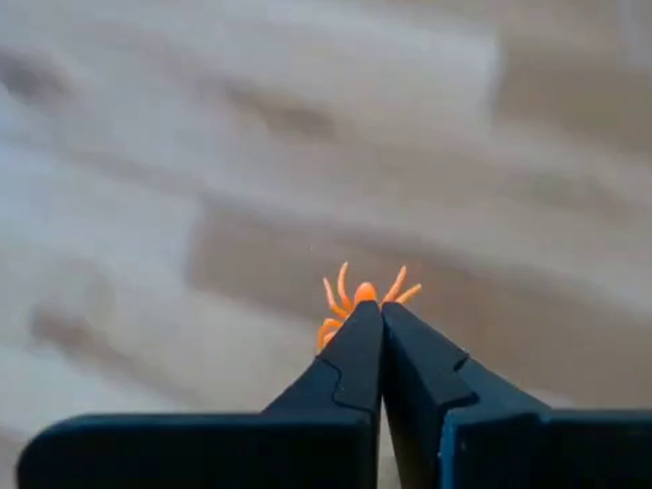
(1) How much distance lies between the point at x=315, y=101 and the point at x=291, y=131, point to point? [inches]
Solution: 0.6 inches
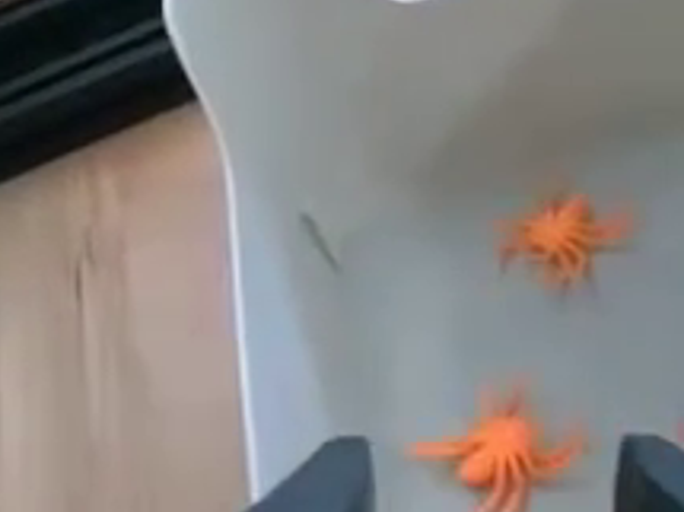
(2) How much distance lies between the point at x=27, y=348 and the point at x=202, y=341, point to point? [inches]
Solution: 2.1 inches
